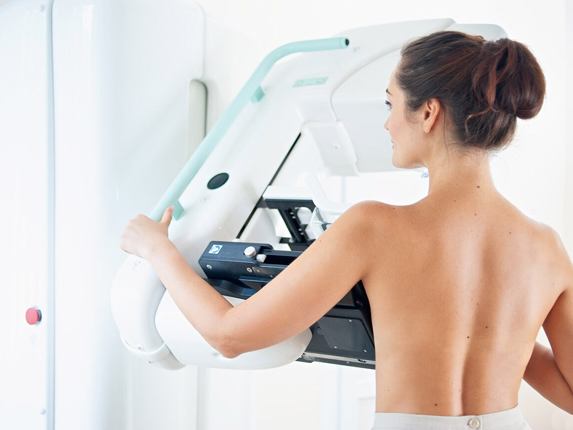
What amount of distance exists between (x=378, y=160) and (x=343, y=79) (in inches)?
7.9

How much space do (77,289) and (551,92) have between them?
2.38 meters

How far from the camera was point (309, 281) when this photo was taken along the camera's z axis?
2.78ft

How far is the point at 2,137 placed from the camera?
4.82 ft

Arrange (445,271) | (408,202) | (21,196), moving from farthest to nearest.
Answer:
(21,196) > (408,202) > (445,271)

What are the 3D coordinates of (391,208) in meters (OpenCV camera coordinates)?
(0.16, -0.01, 0.86)

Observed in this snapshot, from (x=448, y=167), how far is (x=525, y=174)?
2.12m

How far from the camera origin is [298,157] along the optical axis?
4.61 ft

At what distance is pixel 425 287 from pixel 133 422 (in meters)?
0.87

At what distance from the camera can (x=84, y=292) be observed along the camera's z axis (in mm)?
1350

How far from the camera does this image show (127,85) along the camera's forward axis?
1386 millimetres

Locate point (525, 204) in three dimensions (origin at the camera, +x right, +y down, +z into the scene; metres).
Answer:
(1.16, -0.05, 2.81)

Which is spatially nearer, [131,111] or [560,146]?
[131,111]

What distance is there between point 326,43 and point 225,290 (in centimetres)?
57

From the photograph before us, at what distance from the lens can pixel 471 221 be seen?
0.85 m

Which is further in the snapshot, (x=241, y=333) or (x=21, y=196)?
(x=21, y=196)

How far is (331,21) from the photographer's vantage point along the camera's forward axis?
2730mm

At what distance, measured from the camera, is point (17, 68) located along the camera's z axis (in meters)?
1.44

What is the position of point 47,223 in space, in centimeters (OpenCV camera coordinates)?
(-55, 2, 139)

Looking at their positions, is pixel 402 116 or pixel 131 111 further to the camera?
pixel 131 111

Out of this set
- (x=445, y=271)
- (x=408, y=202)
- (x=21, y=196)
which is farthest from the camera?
(x=21, y=196)

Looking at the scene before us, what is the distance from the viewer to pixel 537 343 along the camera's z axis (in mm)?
1082

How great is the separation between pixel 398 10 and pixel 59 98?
6.19ft
